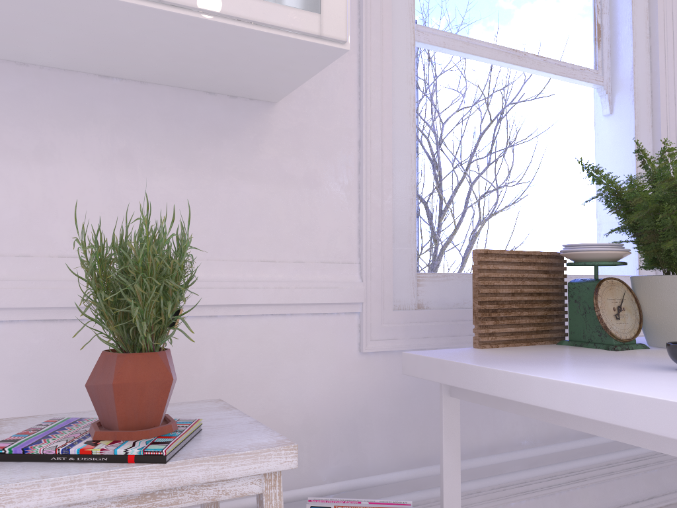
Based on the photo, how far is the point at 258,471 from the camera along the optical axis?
83 cm

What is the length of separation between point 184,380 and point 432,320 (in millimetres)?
723

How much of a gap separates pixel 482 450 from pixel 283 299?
806 mm

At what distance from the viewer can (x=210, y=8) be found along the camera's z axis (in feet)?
3.36

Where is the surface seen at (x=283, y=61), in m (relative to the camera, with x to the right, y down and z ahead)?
(-0.12, -0.40, 1.23)

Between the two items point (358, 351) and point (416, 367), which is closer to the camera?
point (416, 367)

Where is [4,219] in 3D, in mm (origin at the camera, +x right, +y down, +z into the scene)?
(-687, -70, 1208)

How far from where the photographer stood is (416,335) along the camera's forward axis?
1.67m

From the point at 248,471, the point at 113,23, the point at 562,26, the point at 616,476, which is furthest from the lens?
the point at 562,26

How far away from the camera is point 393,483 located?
1.62 metres

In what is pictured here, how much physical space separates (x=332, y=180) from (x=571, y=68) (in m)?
1.23

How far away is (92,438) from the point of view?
0.82 m

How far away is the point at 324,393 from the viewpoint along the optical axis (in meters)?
1.53

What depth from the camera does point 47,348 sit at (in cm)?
124

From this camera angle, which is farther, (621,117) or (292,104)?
(621,117)

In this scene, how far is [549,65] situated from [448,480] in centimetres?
158

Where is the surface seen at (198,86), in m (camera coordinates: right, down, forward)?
(-0.33, -0.39, 1.38)

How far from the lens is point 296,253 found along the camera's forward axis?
1.51 meters

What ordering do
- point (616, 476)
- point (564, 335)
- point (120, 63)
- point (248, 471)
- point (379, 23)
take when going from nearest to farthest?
1. point (248, 471)
2. point (120, 63)
3. point (564, 335)
4. point (379, 23)
5. point (616, 476)

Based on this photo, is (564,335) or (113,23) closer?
(113,23)

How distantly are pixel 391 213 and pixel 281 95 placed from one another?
45 cm

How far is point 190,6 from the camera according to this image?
3.31 ft

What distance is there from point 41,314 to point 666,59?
7.72 ft
